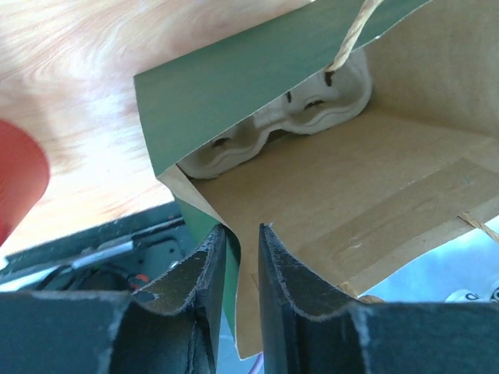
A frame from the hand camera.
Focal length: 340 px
Input: Teleop check — nudging the hand 8 in forward, would it still be short of the bag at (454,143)? Return a boolean.
Output: false
Input: Relative to the hand, does the bag fall on the left or right?
Output: right
